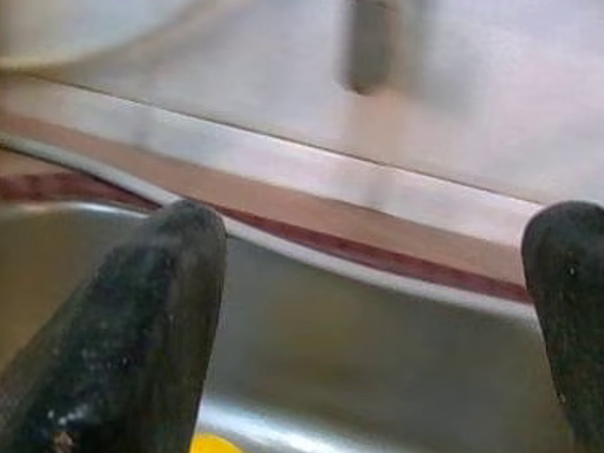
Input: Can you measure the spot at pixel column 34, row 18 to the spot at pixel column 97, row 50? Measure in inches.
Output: Best guess: 2.1 inches.
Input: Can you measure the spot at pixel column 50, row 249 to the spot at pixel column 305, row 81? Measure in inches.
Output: Best guess: 8.2 inches.
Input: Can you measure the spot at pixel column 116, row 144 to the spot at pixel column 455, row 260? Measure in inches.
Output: Best guess: 10.6 inches.
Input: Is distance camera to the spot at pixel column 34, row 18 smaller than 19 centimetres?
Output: Nope.
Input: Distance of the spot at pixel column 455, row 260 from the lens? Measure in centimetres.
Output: 43.4 centimetres from the camera.
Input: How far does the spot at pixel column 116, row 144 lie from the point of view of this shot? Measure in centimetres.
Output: Roughly 50.3 centimetres from the viewpoint.
